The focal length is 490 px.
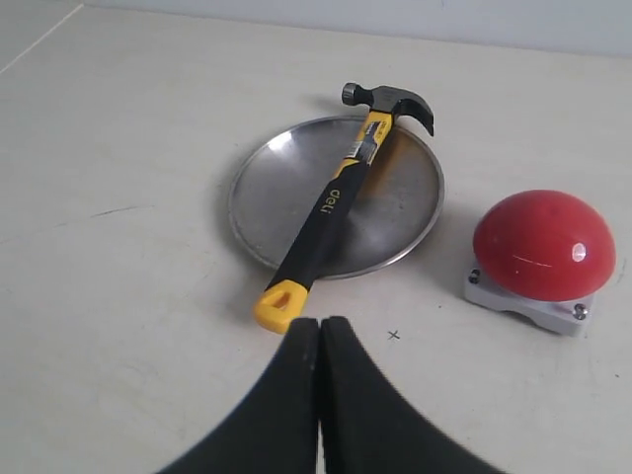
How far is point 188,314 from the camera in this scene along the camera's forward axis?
0.414 meters

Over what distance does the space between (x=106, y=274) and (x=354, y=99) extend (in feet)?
0.978

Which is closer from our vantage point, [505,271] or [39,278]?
[505,271]

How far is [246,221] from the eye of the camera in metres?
0.449

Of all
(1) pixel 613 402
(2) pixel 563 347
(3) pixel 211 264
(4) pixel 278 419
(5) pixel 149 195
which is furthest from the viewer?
(5) pixel 149 195

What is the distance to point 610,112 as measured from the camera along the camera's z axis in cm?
47.3

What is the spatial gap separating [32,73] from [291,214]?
20.41 inches

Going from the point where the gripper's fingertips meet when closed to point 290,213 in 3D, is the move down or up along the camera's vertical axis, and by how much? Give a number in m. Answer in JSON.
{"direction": "up", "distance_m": 0.038}

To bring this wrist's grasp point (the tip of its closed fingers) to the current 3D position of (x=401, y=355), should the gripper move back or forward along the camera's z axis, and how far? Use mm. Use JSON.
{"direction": "forward", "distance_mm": 238}

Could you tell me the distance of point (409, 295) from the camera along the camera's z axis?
388 mm

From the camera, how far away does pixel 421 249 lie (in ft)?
1.353

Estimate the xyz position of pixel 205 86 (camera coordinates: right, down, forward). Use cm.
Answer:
(-13.8, -16.9, 62.4)

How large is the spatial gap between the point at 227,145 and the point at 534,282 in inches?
13.72

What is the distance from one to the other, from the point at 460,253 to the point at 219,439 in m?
0.360

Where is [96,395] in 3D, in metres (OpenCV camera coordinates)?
(-0.170, 0.138, 0.384)

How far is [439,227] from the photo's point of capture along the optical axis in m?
0.423

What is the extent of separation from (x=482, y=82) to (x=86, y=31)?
0.614 metres

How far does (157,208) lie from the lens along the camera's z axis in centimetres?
49.9

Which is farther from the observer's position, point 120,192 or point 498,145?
point 120,192

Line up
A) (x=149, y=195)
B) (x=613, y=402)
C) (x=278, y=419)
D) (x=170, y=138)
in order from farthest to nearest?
(x=170, y=138)
(x=149, y=195)
(x=613, y=402)
(x=278, y=419)

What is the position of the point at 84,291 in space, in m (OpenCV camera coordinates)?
(-0.210, 0.067, 0.449)

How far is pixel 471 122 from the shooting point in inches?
19.56

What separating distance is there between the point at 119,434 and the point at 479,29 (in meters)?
0.540

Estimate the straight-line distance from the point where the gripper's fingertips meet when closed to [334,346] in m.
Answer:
0.022

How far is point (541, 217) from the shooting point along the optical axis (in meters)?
0.331

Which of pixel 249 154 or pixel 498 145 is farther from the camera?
pixel 249 154

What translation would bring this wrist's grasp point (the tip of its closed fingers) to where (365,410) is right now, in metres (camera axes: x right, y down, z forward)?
(0.007, -0.004, -0.043)
